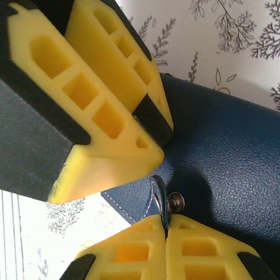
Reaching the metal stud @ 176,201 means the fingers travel 0.5 centimeters to the right, 0.6 centimeters up and 0.8 centimeters forward.
